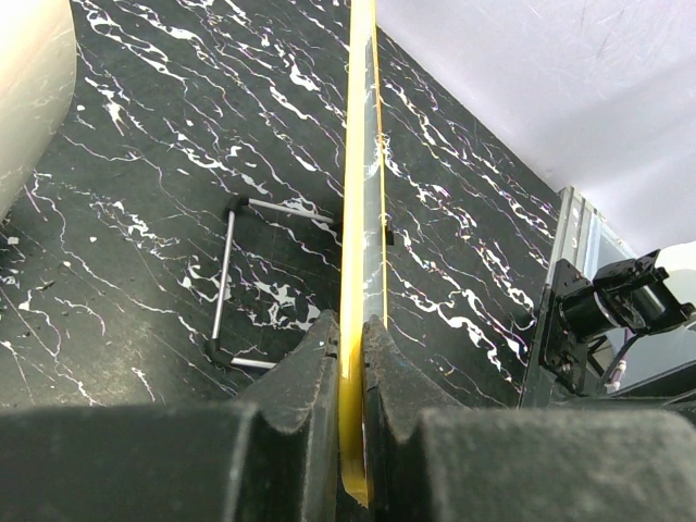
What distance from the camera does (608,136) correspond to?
28.49 inches

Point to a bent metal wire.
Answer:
(226, 271)

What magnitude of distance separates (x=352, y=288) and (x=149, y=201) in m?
0.31

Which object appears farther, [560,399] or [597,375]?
[597,375]

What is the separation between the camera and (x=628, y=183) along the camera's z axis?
2.487ft

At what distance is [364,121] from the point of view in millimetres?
169

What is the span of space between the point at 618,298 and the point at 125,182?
52.0 centimetres

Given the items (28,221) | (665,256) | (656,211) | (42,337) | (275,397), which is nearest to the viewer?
(275,397)

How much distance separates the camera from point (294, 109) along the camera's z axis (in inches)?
21.05

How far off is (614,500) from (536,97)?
80.1 cm

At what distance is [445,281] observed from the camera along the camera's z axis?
53.1 cm

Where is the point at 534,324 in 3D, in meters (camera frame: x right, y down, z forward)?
(0.234, 0.080, 0.581)

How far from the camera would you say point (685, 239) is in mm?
780

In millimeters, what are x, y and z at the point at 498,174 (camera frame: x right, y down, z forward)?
(228, -130, 706)

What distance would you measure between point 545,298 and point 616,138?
1.008ft

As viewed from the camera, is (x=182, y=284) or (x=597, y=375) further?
(x=597, y=375)

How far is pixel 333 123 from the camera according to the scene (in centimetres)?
55.8

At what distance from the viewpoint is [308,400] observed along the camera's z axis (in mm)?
77
